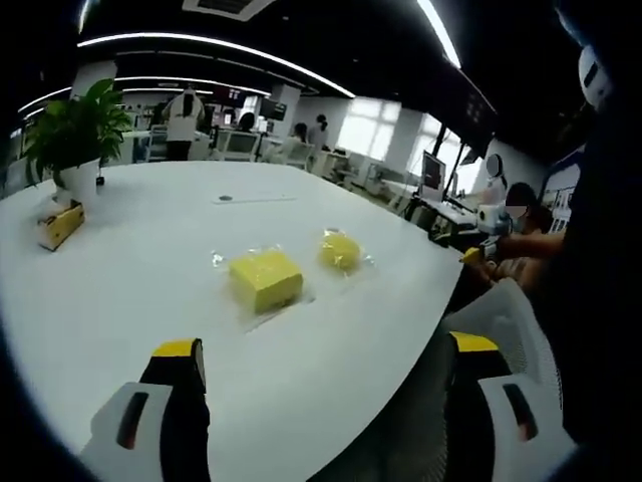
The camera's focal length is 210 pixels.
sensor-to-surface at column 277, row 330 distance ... 24.1 cm
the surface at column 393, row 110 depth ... 445.4 cm
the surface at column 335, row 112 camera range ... 535.5 cm
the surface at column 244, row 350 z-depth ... 20.0 cm
